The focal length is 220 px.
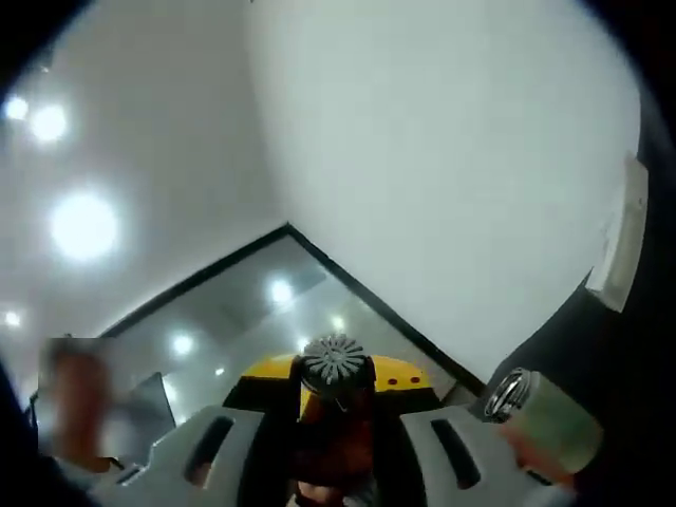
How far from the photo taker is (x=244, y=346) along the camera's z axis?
978mm

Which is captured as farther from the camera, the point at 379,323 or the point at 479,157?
the point at 379,323

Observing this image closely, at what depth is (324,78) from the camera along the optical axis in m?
0.655

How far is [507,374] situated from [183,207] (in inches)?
65.74

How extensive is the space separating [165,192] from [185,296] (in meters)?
0.679

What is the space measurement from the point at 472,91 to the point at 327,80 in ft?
1.767

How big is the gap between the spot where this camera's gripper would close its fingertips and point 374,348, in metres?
0.924

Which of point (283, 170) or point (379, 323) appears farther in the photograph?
point (283, 170)

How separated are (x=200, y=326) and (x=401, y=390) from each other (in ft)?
4.323

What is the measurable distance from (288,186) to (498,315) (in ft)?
4.198

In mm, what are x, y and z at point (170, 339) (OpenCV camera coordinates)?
(-977, 516, 973)

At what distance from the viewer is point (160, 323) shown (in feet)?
3.419

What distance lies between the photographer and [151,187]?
871mm

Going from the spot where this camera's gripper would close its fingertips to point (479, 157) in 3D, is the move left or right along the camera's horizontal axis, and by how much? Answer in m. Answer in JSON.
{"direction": "right", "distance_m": 0.330}

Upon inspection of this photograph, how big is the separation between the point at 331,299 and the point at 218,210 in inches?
35.07

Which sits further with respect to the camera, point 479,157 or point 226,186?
point 226,186

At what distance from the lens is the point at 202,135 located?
95.2 cm

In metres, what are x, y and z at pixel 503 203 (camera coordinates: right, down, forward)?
(0.405, -0.119, 0.419)

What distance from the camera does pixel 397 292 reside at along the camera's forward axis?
0.949 meters

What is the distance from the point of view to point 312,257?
4.643 ft

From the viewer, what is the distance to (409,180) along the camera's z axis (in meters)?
0.630

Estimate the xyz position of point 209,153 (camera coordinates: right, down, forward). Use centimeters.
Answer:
(-72.6, -56.7, 104.2)

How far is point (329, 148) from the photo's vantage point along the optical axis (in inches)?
33.66

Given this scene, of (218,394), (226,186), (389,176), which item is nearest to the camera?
(389,176)

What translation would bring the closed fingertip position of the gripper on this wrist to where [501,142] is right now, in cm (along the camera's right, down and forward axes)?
(35.8, -30.2, 22.2)

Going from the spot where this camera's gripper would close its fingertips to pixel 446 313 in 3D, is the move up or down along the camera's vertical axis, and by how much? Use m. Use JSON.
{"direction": "down", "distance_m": 0.177}

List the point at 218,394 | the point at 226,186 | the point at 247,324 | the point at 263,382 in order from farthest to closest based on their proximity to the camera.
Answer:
the point at 226,186
the point at 247,324
the point at 218,394
the point at 263,382
